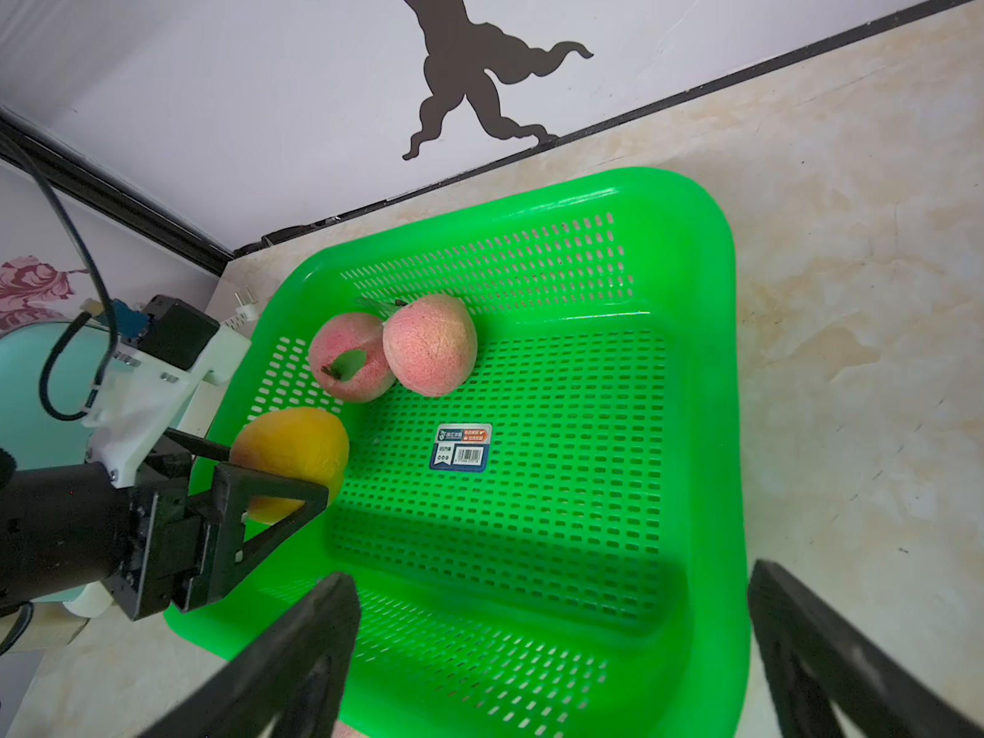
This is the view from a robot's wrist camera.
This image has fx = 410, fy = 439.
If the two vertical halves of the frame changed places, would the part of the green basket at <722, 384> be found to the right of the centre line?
no
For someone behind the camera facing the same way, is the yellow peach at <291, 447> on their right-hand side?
no
